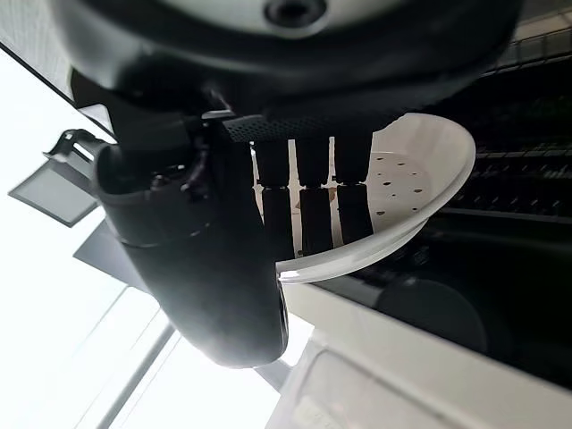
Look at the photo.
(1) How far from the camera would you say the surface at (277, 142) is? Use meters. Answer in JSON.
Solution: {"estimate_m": 0.130}
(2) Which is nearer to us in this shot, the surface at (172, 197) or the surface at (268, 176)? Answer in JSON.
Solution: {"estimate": "surface at (172, 197)"}
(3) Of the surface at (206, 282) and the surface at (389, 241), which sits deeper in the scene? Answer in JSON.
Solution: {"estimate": "surface at (389, 241)"}
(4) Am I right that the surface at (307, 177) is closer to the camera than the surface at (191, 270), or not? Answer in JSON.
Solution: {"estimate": false}
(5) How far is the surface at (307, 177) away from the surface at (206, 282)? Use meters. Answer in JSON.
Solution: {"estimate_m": 0.097}
